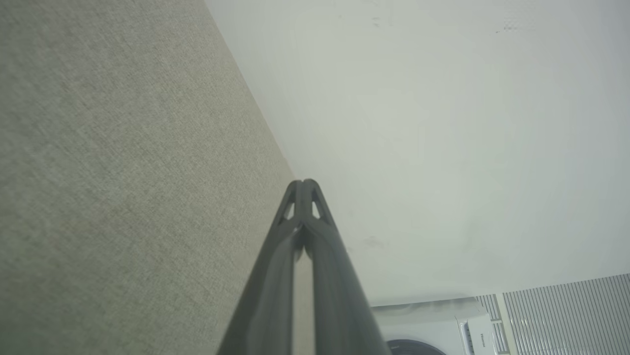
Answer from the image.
Estimate the true distance between the spot at pixel [227, 165] and the spot at pixel [78, 68].
=> My estimate is 139 millimetres.
how far away is the spot at pixel [77, 148] from the spot at pixel [231, 120]
=> They're about 167 millimetres apart.
Using depth, how far is the spot at pixel [103, 199] from the spot at pixel [259, 187]?
=> Estimated: 177 millimetres.
please estimate depth for the spot at pixel [103, 199]
=> I'd estimate 135 millimetres.
